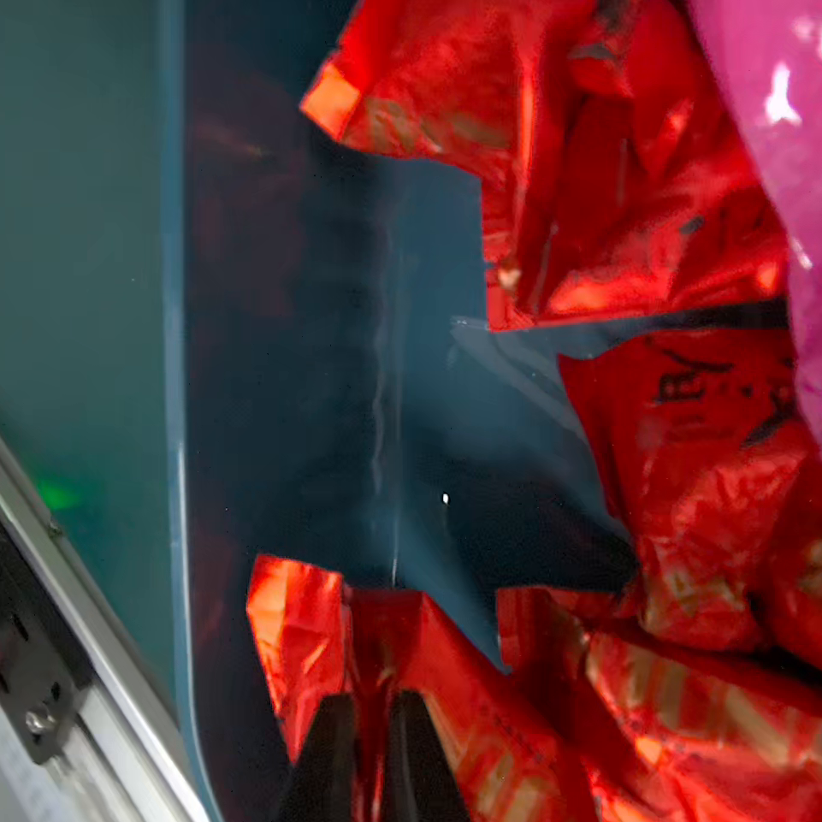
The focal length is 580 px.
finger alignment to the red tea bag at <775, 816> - 3 in to the right, 1 in down
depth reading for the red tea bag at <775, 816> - 4 in
